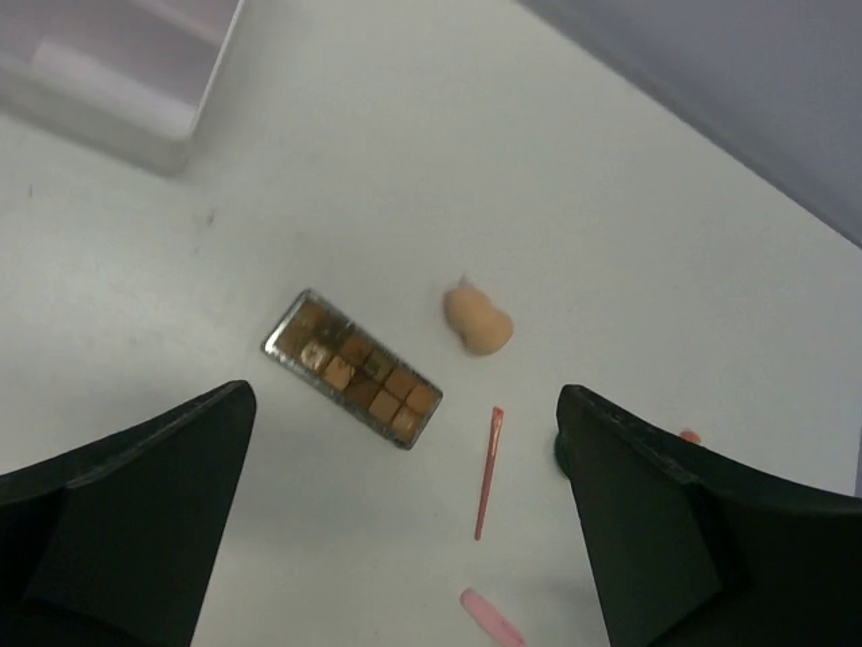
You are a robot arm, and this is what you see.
Would packing the palette away shrink the tally of items left of the gripper in the camera's view? -> Yes
To get farther from the palette, which way should the gripper slide sideways in the camera's view, left or right? -> Right
